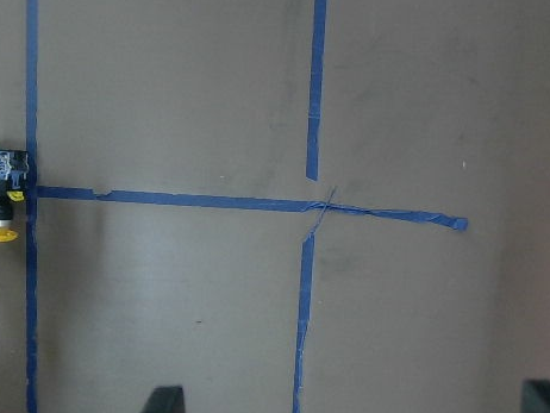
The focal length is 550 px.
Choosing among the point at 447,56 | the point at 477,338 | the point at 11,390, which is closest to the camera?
the point at 447,56

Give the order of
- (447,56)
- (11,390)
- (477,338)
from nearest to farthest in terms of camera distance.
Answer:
(447,56) → (477,338) → (11,390)

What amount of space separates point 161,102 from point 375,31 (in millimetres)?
189

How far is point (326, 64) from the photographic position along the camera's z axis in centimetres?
45.6

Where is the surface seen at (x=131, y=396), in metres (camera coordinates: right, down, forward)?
(-0.129, 0.172, 0.510)

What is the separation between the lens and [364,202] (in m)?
0.468

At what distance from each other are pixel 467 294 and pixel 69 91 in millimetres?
382

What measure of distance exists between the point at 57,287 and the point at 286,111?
0.837 feet

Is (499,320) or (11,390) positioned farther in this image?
(11,390)

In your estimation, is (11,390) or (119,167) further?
(11,390)

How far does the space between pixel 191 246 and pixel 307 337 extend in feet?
0.425

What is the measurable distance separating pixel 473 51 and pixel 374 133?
0.105 meters

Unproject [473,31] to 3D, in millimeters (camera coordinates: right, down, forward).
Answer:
(162, -144, 442)

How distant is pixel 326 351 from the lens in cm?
48.8

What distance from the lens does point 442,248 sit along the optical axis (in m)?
0.468

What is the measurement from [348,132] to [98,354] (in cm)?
29.7

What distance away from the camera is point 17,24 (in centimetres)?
47.5

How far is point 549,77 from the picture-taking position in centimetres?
44.1

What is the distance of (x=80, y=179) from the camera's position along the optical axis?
488 mm

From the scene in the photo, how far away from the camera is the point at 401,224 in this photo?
0.468 metres

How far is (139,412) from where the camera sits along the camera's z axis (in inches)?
20.12

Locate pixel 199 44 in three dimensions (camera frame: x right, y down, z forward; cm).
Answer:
(-6.3, -13.5, 46.3)
